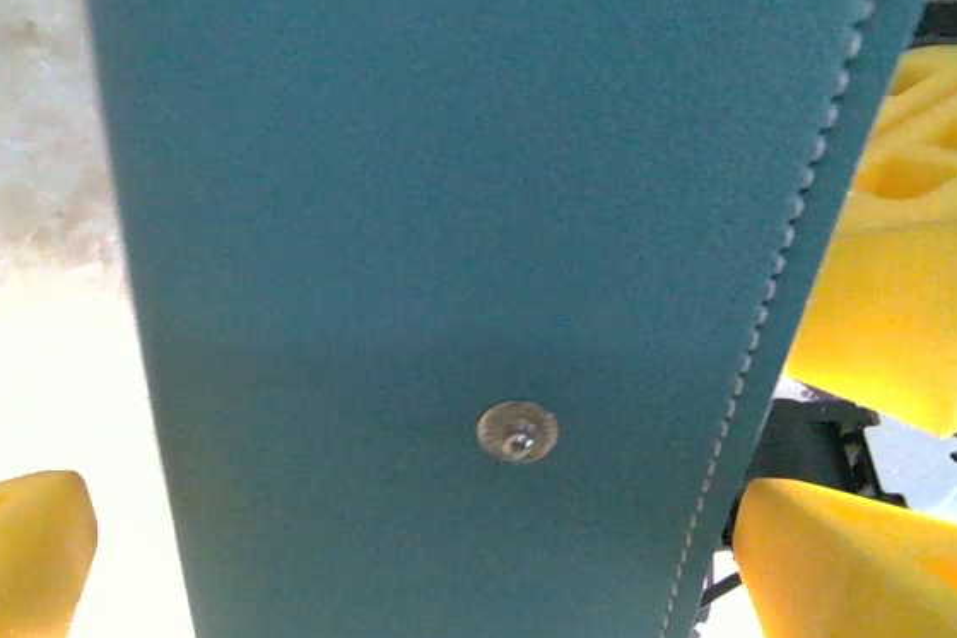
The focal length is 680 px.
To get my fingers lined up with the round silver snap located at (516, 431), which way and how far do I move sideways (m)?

Right: 0.012m.

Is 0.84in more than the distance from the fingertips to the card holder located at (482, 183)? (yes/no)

No.

